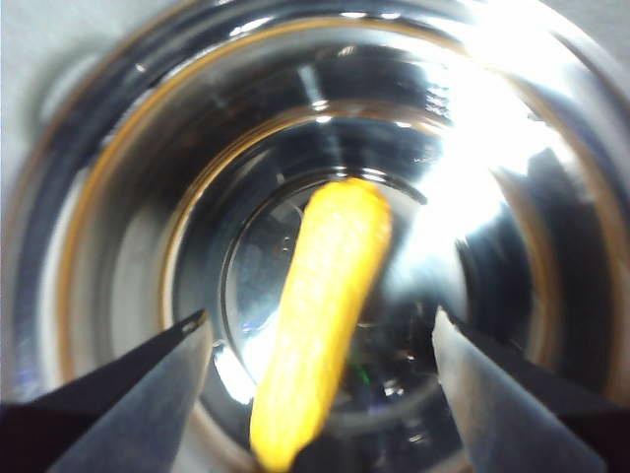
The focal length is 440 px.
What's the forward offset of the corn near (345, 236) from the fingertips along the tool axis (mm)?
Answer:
around 60 mm
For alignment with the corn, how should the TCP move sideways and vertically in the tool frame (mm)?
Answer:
right: 10 mm, then up: 4 mm
